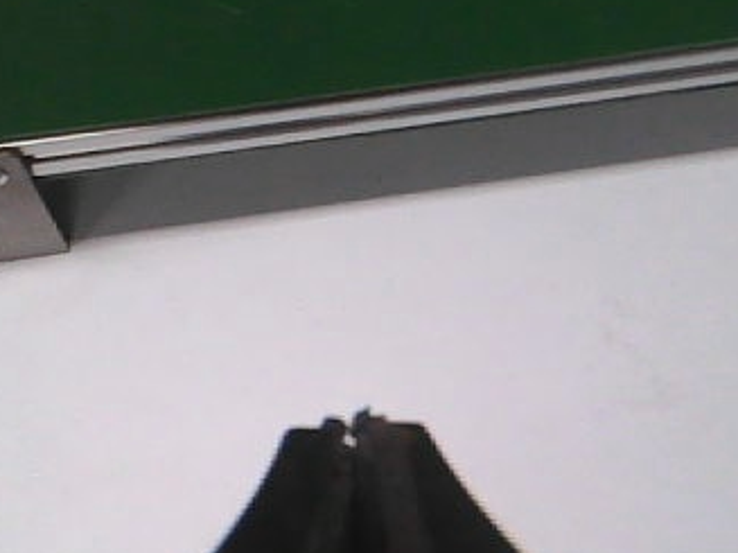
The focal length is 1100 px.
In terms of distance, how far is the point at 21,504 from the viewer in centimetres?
32.2

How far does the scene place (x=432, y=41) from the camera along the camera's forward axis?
297 mm

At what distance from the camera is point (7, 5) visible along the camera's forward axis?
269 millimetres

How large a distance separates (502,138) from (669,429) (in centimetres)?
10.9

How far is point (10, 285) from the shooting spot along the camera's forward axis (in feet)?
1.133

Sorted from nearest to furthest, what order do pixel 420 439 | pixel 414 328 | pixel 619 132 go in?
pixel 420 439, pixel 414 328, pixel 619 132

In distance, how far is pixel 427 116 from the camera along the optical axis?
1.010ft

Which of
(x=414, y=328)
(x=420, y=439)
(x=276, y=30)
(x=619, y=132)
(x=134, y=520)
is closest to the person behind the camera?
(x=420, y=439)

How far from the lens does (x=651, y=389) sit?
0.344 meters

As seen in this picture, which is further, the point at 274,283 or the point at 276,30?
the point at 274,283

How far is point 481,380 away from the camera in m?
0.343

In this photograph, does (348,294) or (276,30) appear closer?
(276,30)

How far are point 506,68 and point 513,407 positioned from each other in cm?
10.4

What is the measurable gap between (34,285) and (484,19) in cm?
16.2

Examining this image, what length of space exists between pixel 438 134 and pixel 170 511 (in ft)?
0.492

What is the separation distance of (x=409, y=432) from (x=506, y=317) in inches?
9.17

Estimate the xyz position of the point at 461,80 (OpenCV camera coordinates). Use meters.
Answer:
(0.025, -0.054, 0.302)

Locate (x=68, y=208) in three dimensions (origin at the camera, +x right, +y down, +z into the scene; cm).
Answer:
(-9.7, -2.2, 35.5)

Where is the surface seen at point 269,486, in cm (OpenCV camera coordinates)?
(-1.0, 2.0, 10.8)

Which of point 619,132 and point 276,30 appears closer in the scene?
point 276,30

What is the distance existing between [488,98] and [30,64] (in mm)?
123

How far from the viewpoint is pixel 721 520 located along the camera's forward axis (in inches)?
13.03

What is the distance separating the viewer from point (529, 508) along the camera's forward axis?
0.329 meters
